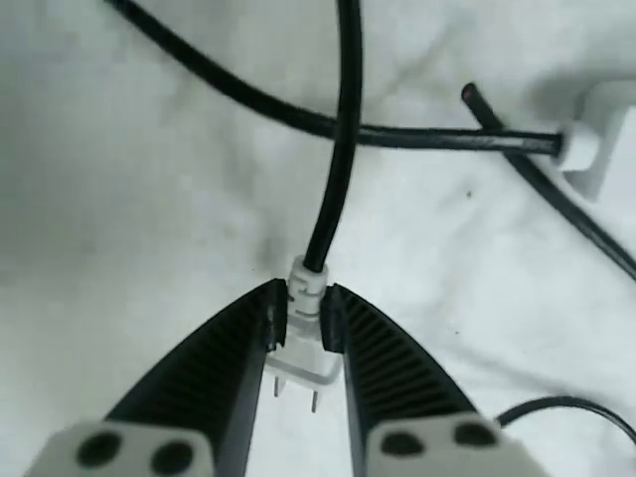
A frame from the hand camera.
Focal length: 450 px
Answer this for the image: the spot at pixel (355, 333) closer to the camera than the spot at pixel (57, 217)? Answer: yep
Based on this photo, what's the distance between the two-prong plug at (303, 348) and the spot at pixel (261, 400)? Answer: 6.4 centimetres
Need depth of the spot at pixel (313, 109) from the camera. Answer: 12.0 centimetres
How far into the scene is the two-prong plug at (303, 348), counting from the camera? Answer: 12.7 centimetres
